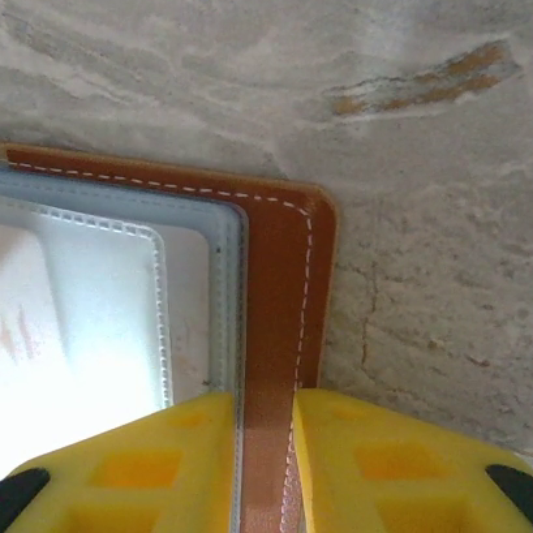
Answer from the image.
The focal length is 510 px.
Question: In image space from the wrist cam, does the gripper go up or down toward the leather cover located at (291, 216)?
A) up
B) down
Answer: A)

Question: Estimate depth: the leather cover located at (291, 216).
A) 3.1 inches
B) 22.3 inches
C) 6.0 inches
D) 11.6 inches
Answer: A)

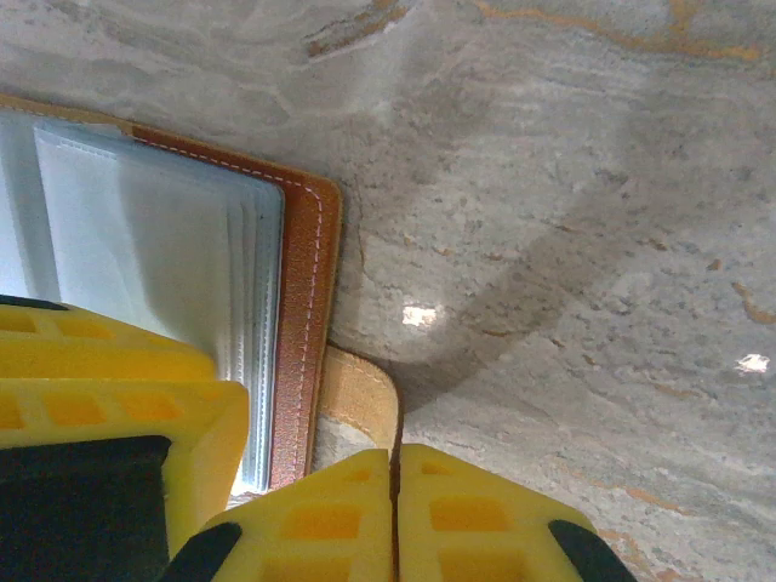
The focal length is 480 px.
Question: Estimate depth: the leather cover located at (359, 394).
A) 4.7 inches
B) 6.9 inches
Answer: A)

